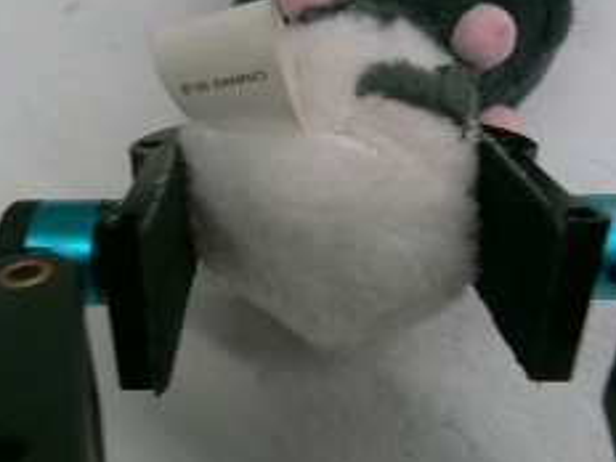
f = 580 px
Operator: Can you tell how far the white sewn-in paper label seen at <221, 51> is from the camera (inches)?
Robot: about 3.5in
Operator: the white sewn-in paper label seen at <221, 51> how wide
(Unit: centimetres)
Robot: about 2.1cm
